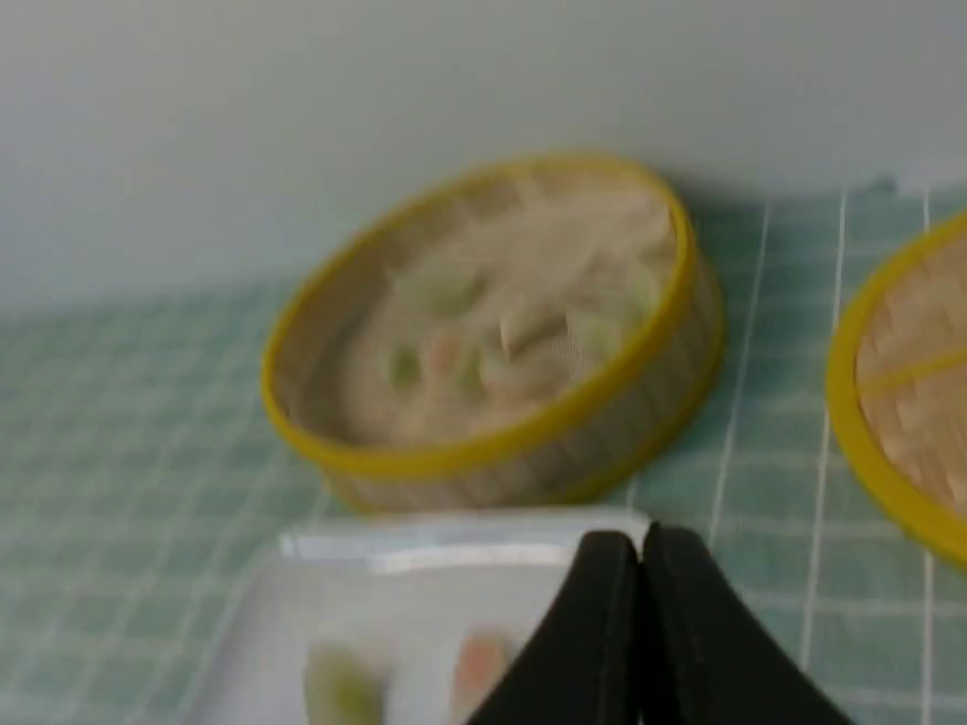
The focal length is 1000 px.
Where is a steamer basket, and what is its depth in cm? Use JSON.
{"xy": [556, 458], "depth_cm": 47.9}
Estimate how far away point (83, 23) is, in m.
0.63
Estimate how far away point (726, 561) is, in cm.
45.2
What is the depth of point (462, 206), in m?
0.67
